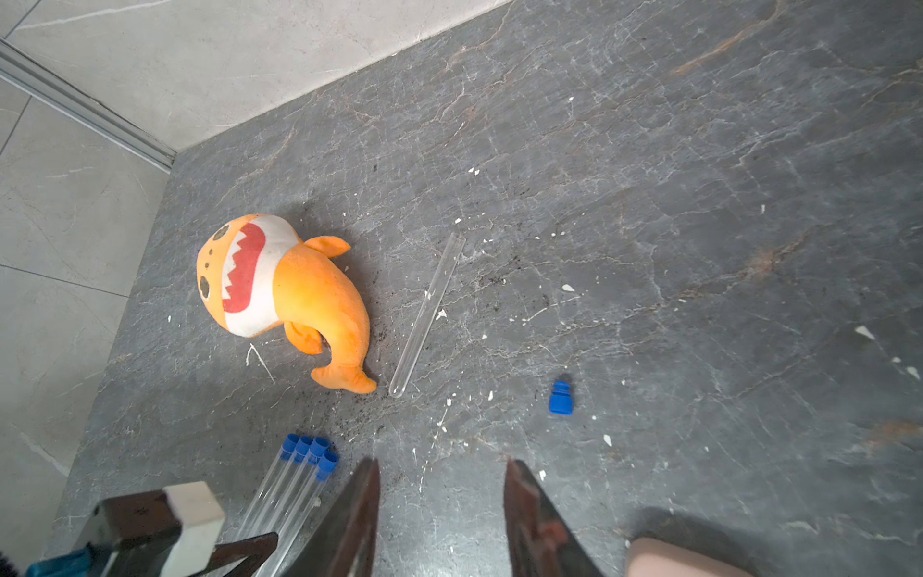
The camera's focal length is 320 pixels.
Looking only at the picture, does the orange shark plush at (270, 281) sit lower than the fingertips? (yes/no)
No.

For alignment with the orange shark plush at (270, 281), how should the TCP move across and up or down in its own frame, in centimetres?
Left 16.2cm, down 3.9cm.

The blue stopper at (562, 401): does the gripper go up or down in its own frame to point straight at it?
Down.

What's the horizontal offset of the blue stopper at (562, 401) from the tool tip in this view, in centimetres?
Right 8.1cm.

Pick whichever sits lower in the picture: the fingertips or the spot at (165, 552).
The spot at (165, 552).

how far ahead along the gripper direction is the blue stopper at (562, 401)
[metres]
0.107m.

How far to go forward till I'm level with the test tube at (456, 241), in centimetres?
23.7cm.

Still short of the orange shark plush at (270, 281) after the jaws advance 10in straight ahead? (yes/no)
No.

